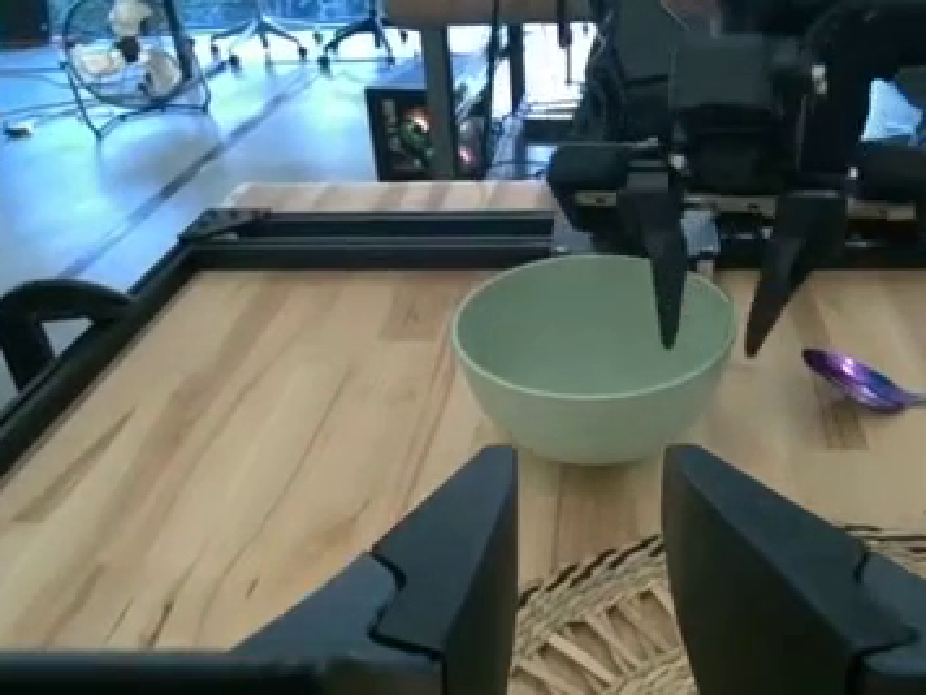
Q: distance gripper fingertips→the spoon in mm?
A: 432
Q: How far does the hand have to reach forward to get level with the bowl near (583, 415) in mm?
A: 274
